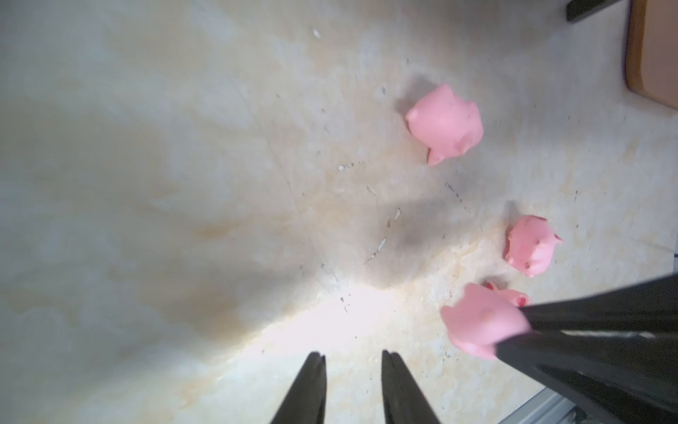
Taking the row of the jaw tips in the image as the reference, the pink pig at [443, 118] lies above it.
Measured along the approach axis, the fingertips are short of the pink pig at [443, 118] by 7.8 centimeters.
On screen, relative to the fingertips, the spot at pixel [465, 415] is lower.
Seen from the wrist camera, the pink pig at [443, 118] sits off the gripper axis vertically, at 7.6 centimeters up.
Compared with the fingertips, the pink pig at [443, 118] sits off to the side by 5.4 centimeters right.
